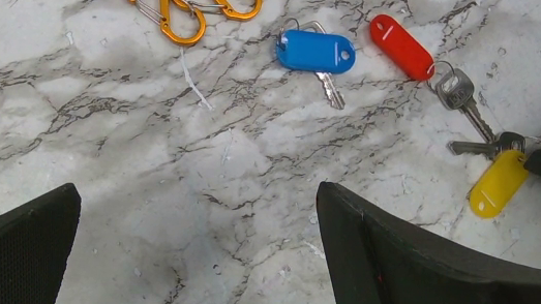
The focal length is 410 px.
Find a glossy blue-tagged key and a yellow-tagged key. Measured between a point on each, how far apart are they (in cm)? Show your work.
Glossy blue-tagged key: at (302, 51), depth ≈ 22.3 cm
Yellow-tagged key: at (502, 180), depth ≈ 24.2 cm
Difference across the image ≈ 14.4 cm
Depth difference = 24.2 - 22.3 = 1.9 cm
Straight-line distance = sqrt(difference across the image^2 + depth difference^2) = sqrt(14.4^2 + 1.9^2) = 14.5 cm
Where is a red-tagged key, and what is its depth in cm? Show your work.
Location: (390, 35)
Opposite edges: (373, 19), (431, 77)
Size in the image = sqrt((431 - 373)^2 + (77 - 19)^2) = 82 px
Actual size ≈ 4.8 cm
Distance from the camera = focal length * actual size / size in the image = 410 * 4.8 / 82 = 24.0 cm
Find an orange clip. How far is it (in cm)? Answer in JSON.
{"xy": [159, 17], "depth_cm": 21.6}
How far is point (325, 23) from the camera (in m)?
0.23
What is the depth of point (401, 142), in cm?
23.6
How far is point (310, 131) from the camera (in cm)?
22.7
